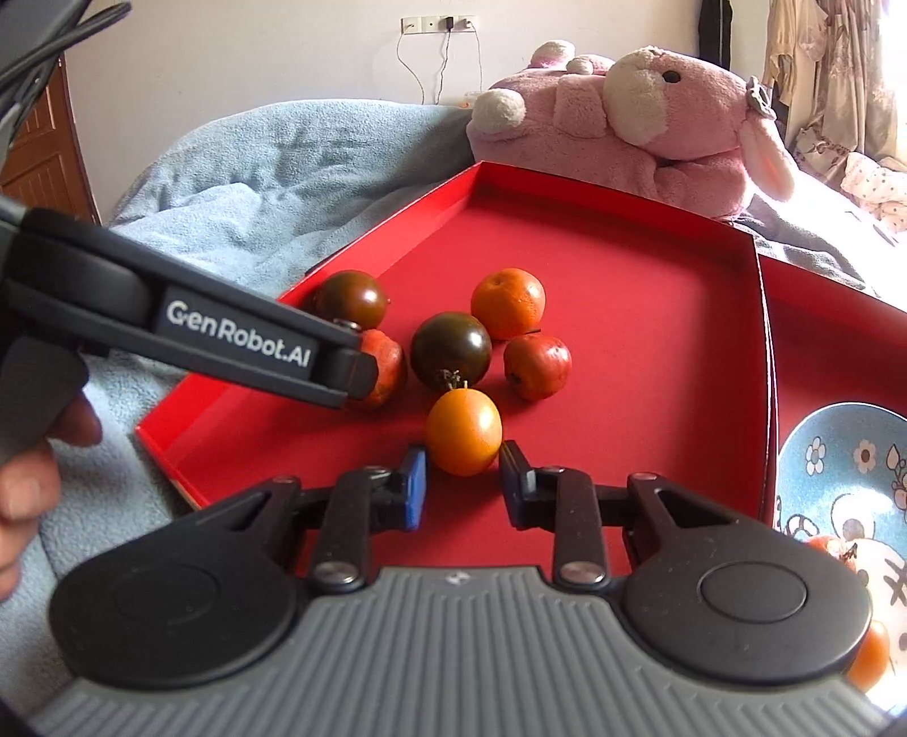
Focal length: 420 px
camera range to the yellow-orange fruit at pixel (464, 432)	13.6 centimeters.
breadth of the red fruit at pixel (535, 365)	3.2 centimeters.
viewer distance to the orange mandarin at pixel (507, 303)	20.7 centimeters.
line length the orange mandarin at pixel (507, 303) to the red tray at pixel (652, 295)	10.9 centimeters.
